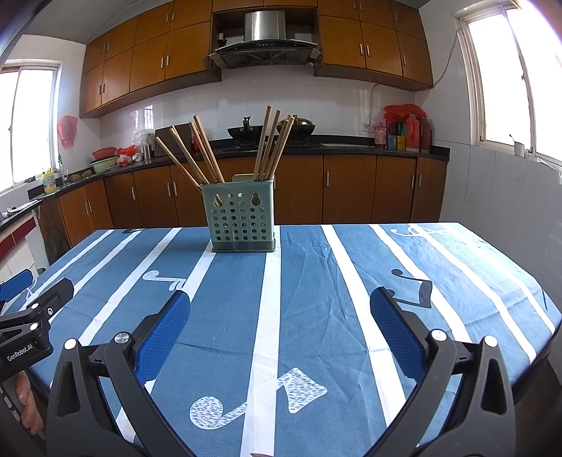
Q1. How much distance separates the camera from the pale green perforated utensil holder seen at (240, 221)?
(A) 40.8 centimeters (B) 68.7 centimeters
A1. A

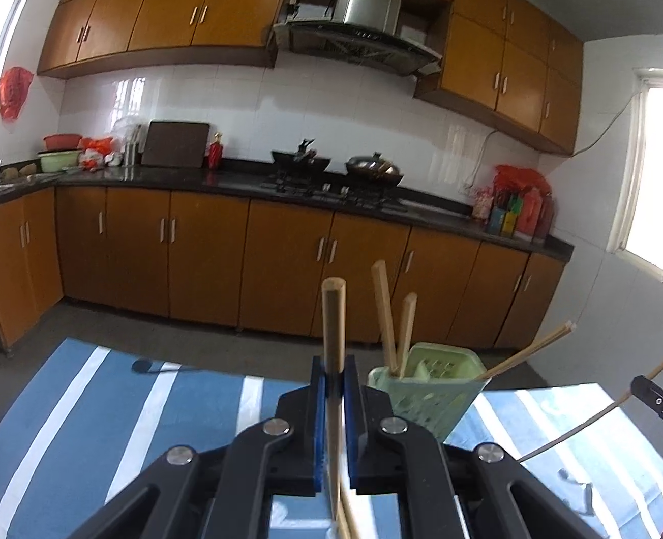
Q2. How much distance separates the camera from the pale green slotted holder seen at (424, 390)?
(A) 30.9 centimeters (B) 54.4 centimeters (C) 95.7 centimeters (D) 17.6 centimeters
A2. A

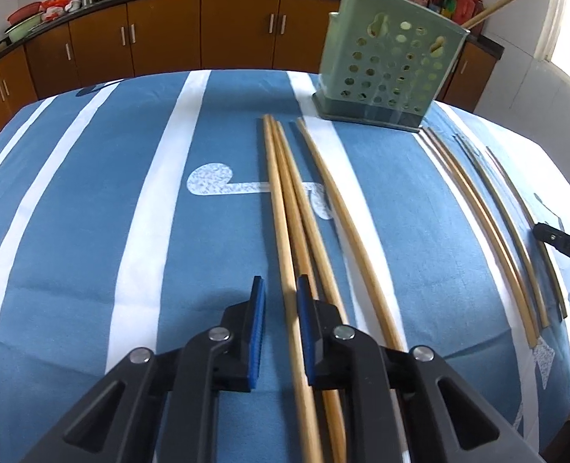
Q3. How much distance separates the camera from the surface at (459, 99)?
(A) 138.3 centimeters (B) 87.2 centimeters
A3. A

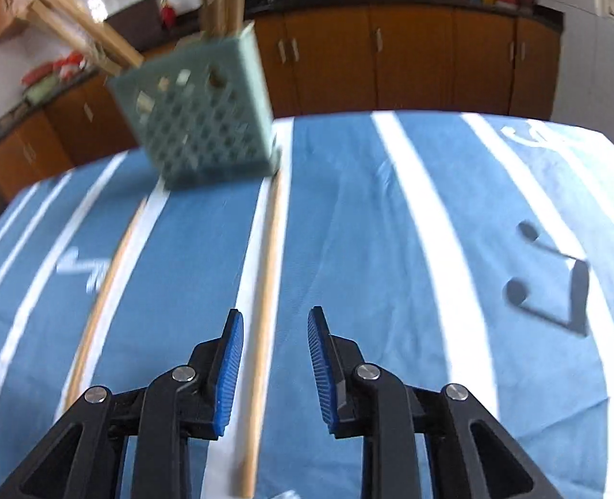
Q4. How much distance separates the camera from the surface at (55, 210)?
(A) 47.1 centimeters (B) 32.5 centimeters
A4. B

